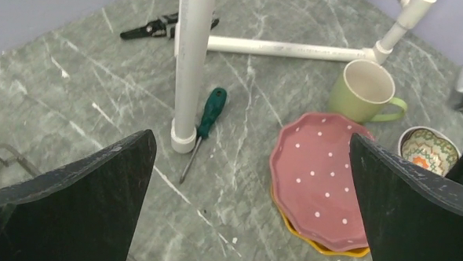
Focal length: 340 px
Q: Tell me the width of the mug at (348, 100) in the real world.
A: ~11.8 cm
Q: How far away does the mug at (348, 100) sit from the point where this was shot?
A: ~50.3 cm
